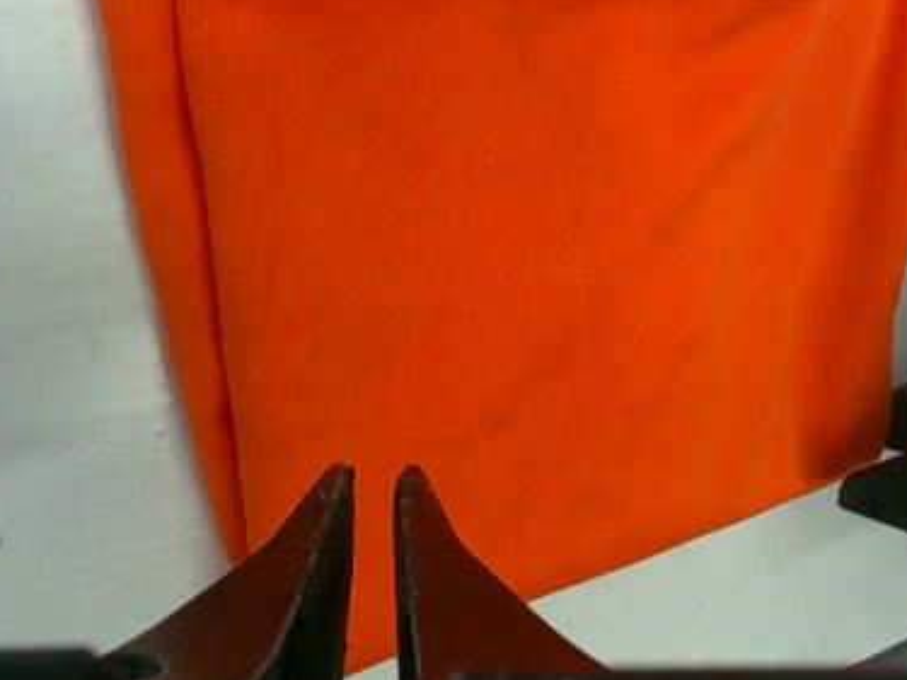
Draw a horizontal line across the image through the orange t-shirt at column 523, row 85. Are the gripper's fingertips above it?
No.
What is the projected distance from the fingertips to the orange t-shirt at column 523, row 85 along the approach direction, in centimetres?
Still 10.7 centimetres.
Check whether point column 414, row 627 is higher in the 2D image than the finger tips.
No.
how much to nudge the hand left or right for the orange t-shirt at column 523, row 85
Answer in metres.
That's 0.033 metres right.
